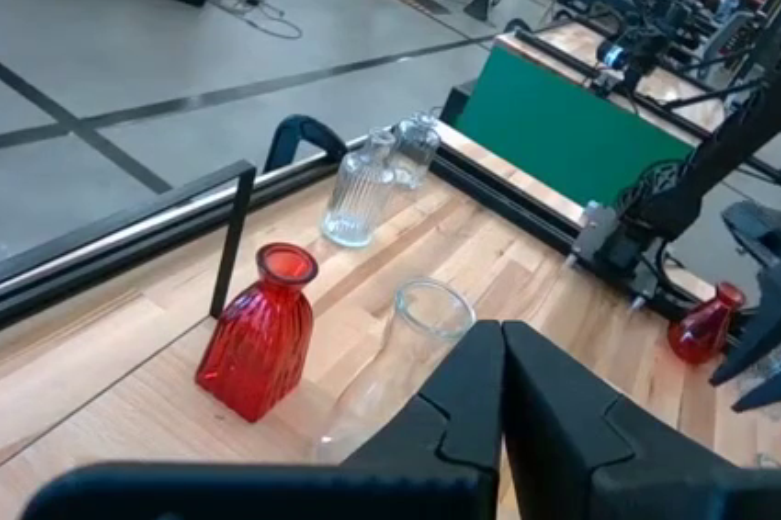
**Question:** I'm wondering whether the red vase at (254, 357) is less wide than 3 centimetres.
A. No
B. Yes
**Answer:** A

